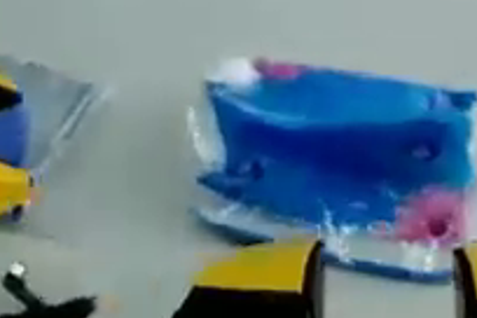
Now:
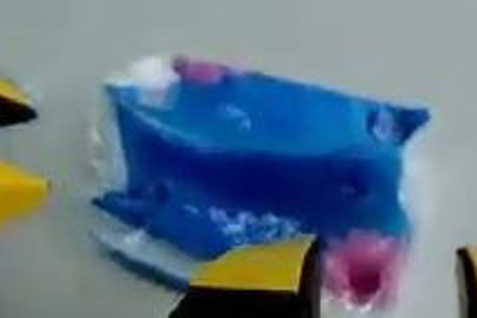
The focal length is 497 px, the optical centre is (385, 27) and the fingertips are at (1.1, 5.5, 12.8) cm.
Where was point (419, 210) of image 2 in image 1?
out of view
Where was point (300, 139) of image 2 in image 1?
[378, 113]
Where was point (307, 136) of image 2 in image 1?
[384, 111]
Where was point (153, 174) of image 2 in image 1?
[247, 153]
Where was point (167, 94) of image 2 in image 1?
[252, 89]
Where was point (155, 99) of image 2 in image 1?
[244, 92]
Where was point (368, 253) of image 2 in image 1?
[441, 203]
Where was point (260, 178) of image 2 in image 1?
[346, 147]
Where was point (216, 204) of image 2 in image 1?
[306, 174]
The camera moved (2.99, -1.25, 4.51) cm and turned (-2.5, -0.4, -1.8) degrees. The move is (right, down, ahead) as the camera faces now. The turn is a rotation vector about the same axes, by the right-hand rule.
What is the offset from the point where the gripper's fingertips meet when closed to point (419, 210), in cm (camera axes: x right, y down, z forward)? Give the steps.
In image 1: out of view, so can't triangulate
Depth by eye ≈ 19.2 cm
Right of the camera ≈ 1.4 cm
Down from the camera ≈ 7.4 cm
Offset = (right, down, depth) - fingertips = (1.4, 7.4, 19.2) - (1.1, 5.5, 12.8) = (0.3, 1.9, 6.4) cm
Is that point where the fingertips would close? no
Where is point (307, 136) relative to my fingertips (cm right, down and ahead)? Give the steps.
In image 1: (384, 111)
Lens distortion: small
Without the rotation = (384, 111) rotated by (2.5, 0.4, 1.8) degrees = (385, 89)
Shift in x = 385 - 307 = 78 px
Pixels from centre = 385 - 385 = 0 px
Depth = (focal length × move right - pixels from centre × move ahead) / shift = (497 × 2.99 - 0 × 4.51) / 78 = (1486.03 - 0) / 78 = 1486.03 / 78 = 19.1 cm
Right of the camera ≈ -3.1 cm
Down from the camera ≈ 4.3 cm
Offset = (right, down, depth) - fingertips = (-3.1, 4.3, 19.1) - (1.1, 5.5, 12.8) = (-4.2, -1.2, 6.3) cm
Is that point where the fingertips would close? no
